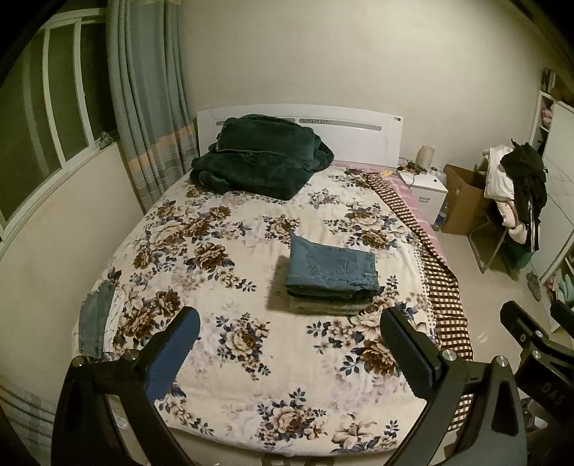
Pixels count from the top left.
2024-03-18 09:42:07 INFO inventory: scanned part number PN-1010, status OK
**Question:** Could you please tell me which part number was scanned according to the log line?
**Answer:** The scanned part number was PN-1010.

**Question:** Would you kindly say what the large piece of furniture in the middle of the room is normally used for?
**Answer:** Sleeping or resting

**Question:** Which object, the point at 417,410 or the floral bed at pixel 230,229, has more distance to the camera? Tell me briefly.
**Answer:** The floral bed at pixel 230,229, by depth.

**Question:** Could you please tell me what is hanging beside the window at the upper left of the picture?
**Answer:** A grey curtain

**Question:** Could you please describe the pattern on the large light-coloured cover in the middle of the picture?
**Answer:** Brown and dark floral print

